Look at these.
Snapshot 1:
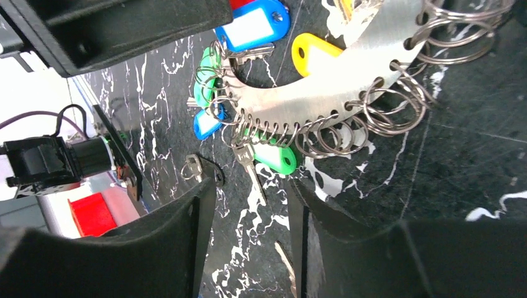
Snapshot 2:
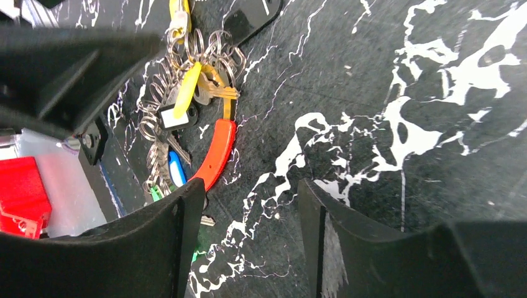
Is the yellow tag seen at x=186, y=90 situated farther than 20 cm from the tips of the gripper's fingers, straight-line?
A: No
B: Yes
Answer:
A
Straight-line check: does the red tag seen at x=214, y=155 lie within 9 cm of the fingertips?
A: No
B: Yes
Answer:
B
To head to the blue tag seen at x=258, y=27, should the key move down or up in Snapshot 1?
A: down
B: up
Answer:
B
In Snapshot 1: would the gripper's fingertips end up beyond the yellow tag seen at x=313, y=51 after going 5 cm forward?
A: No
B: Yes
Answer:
B
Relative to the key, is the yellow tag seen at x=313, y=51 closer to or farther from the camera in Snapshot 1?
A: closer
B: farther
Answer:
A
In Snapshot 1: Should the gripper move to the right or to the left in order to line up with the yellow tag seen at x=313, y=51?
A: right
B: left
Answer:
A
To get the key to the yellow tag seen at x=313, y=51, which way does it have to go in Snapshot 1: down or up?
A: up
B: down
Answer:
A
